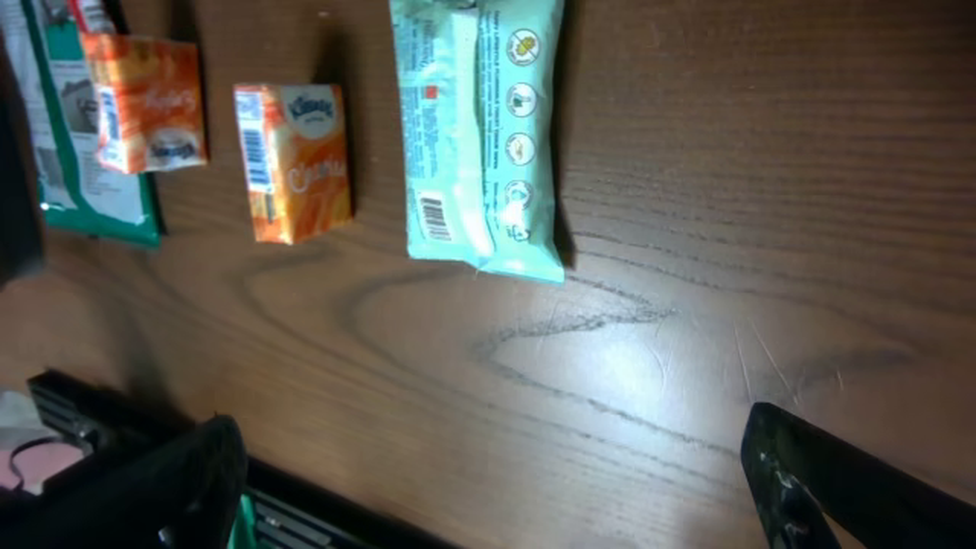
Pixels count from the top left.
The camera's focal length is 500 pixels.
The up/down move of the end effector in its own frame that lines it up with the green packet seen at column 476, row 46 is 3 in up.
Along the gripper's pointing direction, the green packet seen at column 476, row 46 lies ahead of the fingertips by 6 in.
